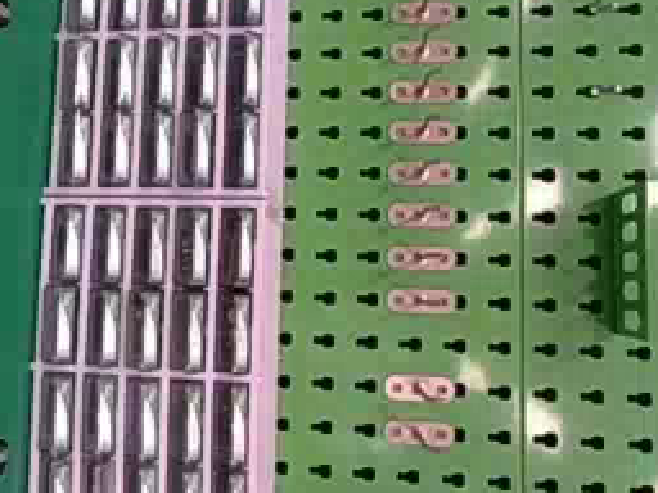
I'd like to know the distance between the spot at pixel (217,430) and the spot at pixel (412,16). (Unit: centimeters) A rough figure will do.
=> I get 52 centimeters.
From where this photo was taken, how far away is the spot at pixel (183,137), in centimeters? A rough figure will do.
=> It's roughly 52 centimeters from the lens.
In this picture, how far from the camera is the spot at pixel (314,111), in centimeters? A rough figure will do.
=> 67 centimeters or so.
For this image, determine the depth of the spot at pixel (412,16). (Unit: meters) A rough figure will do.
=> The camera is 0.68 meters from the spot at pixel (412,16).
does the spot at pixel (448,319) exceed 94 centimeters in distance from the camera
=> nope
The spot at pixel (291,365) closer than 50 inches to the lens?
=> yep
